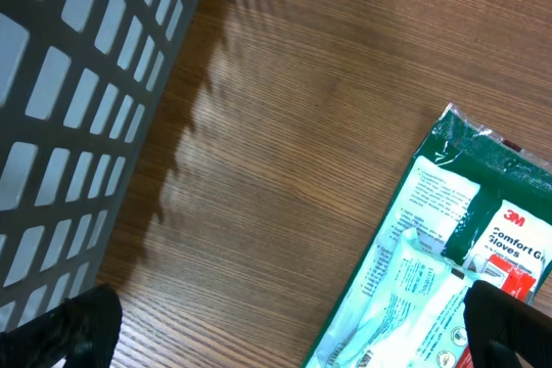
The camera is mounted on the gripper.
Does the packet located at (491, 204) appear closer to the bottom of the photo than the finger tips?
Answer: No.
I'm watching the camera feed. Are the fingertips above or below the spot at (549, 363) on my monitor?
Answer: In the image, the fingertips are above the spot at (549, 363).
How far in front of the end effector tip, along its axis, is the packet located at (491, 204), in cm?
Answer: I'd say 15.0 cm.
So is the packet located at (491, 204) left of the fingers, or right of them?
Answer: Right, judging by the image.
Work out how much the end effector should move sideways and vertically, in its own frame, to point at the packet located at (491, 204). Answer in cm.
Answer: Move 15.2 cm right and 5.3 cm down.
